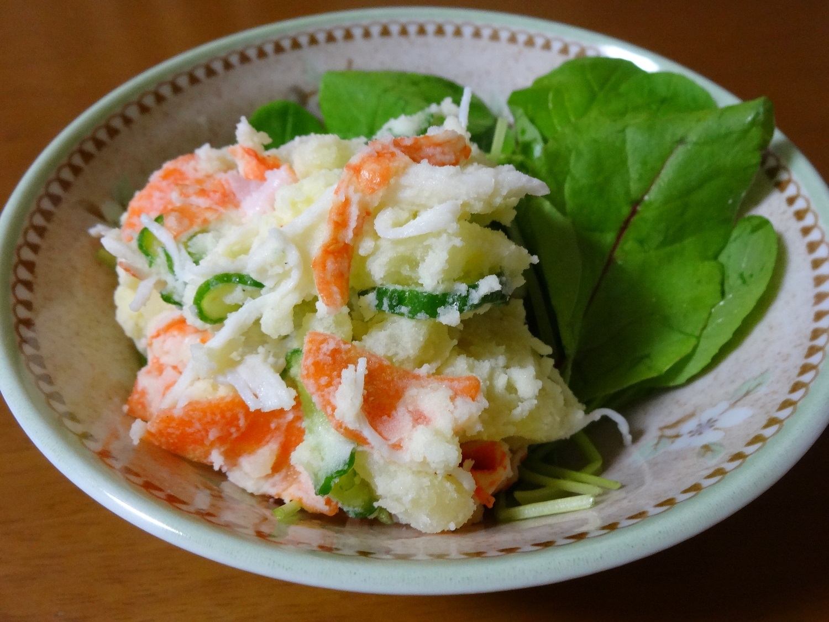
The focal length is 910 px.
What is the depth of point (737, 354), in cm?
19.7
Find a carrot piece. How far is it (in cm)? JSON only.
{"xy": [374, 387], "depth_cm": 16.6}
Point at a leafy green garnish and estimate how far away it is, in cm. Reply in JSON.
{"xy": [639, 217], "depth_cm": 21.2}
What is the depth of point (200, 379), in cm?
18.0
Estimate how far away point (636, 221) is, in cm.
21.2
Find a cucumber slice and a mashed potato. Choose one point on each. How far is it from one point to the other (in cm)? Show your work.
Cucumber slice: pixel (318, 437), depth: about 17.0 cm
Mashed potato: pixel (338, 321), depth: about 17.3 cm
Offset in the image plane: about 2.2 cm
Depth offset = 17.3 - 17.0 = 0.3 cm
Distance = sqrt(offset in the image plane^2 + depth offset^2) = sqrt(2.2^2 + 0.3^2) = 2.2 cm
